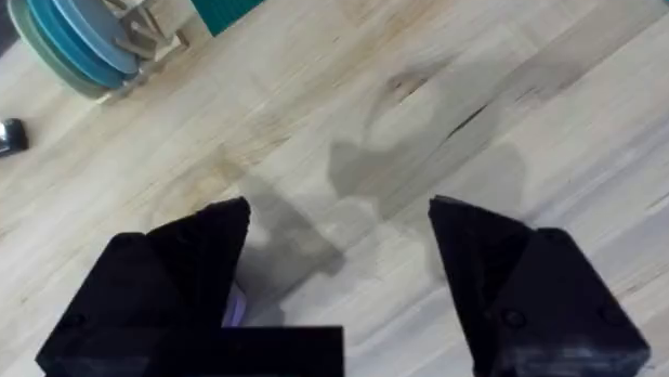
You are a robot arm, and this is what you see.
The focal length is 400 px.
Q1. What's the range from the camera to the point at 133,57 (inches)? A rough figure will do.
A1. ~17 in.

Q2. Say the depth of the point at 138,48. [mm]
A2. ~425 mm.

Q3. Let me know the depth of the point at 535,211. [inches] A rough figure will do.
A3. ~16 in.

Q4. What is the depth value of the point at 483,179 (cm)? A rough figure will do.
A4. ~40 cm.

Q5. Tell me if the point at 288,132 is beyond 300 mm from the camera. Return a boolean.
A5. True

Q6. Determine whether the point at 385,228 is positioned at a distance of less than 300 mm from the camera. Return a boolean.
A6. False

